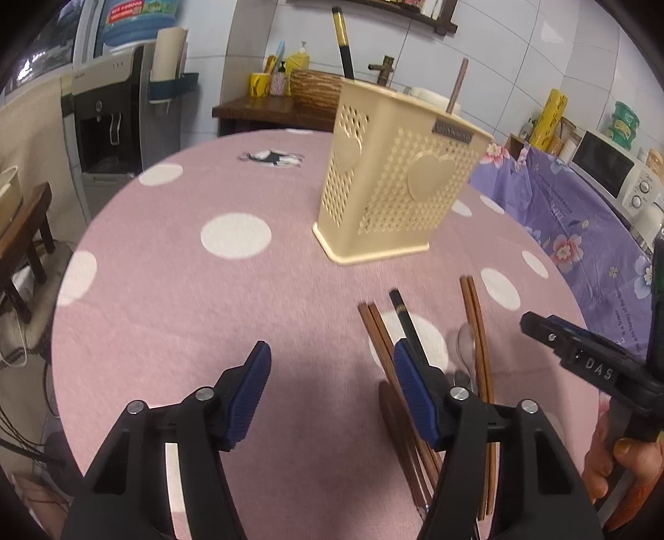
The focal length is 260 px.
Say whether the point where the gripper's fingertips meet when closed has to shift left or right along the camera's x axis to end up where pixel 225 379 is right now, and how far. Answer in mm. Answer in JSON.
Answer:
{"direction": "left", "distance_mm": 39}

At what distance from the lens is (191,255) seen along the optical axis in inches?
7.97

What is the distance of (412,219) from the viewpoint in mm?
232

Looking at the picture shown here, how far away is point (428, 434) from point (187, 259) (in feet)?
0.715

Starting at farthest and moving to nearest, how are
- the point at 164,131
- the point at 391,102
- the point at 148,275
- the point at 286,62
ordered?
the point at 286,62 > the point at 164,131 > the point at 148,275 > the point at 391,102

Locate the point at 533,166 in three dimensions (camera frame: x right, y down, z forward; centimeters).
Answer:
(90.0, -50.3, 79.2)

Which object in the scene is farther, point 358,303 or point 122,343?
point 358,303

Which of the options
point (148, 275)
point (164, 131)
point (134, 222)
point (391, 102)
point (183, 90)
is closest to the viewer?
point (391, 102)

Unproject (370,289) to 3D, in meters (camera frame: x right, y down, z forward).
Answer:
(0.034, 0.010, 0.224)

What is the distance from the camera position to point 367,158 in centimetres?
16.2

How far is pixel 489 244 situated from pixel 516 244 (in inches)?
4.19

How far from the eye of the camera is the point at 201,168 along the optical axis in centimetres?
31.2

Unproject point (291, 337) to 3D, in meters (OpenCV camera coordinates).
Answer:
(-0.029, 0.042, 0.175)

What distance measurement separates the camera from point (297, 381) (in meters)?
0.155

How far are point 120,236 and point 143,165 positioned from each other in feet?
2.023

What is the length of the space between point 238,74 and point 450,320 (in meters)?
1.021

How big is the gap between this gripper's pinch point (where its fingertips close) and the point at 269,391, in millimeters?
56

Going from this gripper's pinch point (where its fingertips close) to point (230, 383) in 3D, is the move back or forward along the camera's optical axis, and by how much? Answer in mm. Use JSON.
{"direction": "back", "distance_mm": 51}

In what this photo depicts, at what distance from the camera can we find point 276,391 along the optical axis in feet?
0.482

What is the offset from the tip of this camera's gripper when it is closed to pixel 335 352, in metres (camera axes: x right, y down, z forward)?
(0.002, 0.017, 0.045)

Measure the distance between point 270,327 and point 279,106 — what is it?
0.821m

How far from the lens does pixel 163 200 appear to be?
0.247 meters

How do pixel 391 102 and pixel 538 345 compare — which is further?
pixel 538 345

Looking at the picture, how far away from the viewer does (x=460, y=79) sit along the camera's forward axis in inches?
7.79

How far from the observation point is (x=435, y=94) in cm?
55.5

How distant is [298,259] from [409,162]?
128 mm

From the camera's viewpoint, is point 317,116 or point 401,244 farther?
point 317,116
